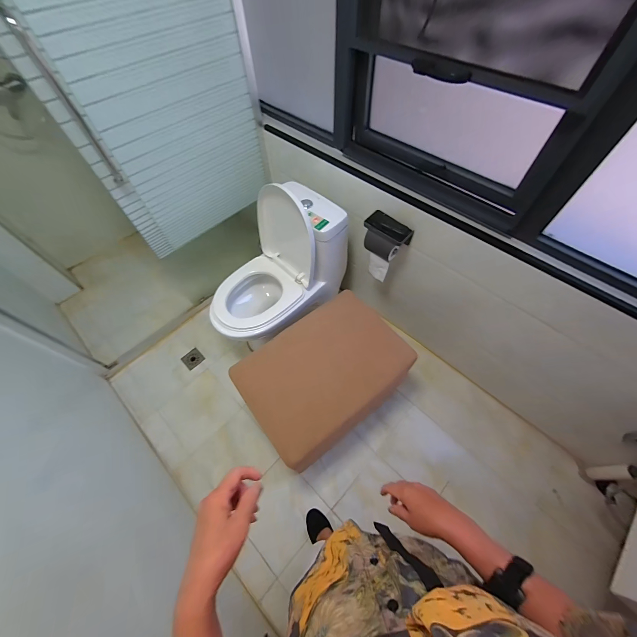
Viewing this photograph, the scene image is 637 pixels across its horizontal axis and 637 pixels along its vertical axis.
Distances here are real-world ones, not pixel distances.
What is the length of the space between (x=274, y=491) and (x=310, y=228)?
109.1 cm

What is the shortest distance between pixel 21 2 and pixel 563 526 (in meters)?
2.314

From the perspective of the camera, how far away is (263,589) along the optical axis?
40.68 inches

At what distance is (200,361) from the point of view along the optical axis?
60.71 inches

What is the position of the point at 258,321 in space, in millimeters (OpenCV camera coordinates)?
(-276, 15, 1290)

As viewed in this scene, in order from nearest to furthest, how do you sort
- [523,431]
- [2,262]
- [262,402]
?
[262,402]
[523,431]
[2,262]

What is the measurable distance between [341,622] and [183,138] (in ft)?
4.769

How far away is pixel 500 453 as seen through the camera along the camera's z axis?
126.2cm

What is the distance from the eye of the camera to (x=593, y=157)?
65.4cm

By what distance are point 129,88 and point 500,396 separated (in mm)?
1901

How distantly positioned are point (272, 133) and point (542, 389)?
160.8 cm

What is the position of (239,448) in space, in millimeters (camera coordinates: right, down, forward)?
(-366, 601, 1290)

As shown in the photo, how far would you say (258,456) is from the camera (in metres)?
1.310

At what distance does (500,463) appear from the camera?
124.9 centimetres

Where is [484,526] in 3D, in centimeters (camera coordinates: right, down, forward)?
(69.5, 87.1, 116.4)

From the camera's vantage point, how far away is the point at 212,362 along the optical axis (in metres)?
1.527

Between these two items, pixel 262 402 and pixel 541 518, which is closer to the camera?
pixel 262 402

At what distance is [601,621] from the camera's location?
0.301m

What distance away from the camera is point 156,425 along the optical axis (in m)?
1.365

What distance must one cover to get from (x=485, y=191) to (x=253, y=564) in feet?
5.082

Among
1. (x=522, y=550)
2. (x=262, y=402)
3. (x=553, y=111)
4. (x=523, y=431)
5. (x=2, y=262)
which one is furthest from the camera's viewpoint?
(x=2, y=262)

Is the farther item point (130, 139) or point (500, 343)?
point (500, 343)

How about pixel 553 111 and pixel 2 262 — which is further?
pixel 2 262
